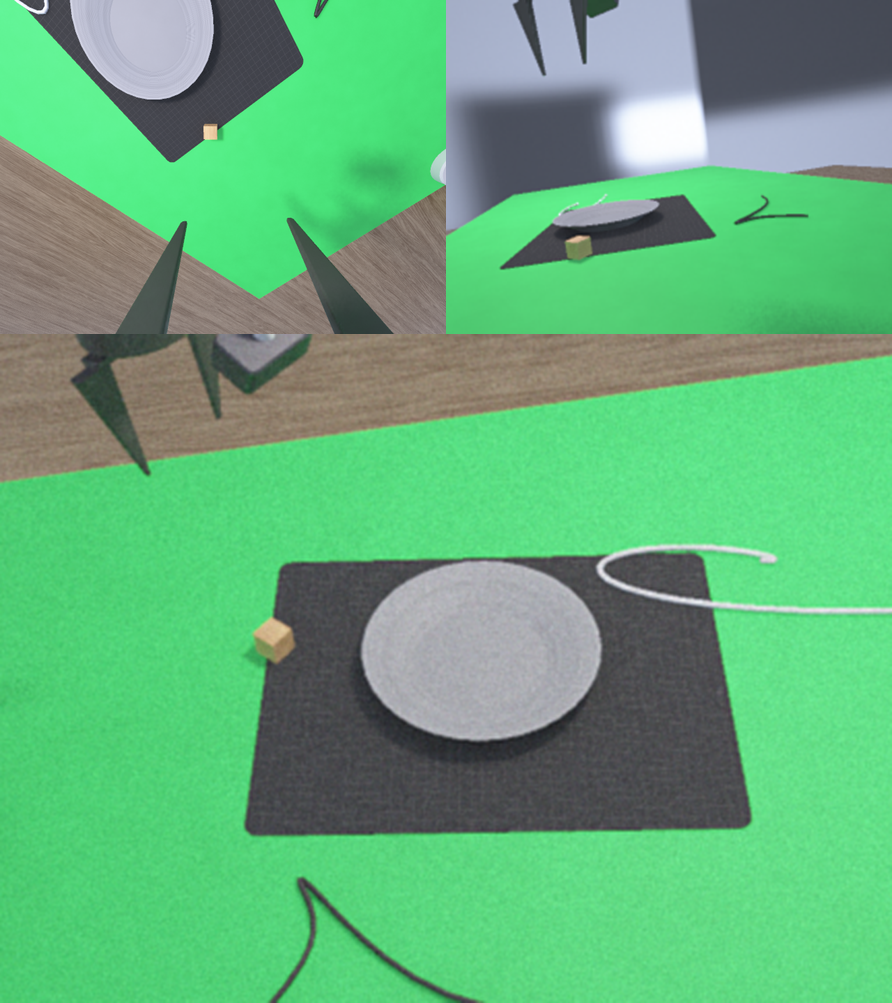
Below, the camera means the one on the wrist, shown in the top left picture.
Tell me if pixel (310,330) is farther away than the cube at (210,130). Yes
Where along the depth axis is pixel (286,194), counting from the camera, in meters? 0.411 m
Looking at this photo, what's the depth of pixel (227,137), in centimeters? 35.8 cm
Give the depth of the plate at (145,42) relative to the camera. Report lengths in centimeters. 29.2 cm
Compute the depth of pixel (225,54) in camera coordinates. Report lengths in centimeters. 30.1 cm
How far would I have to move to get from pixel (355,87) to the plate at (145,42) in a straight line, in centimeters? 36.1 cm
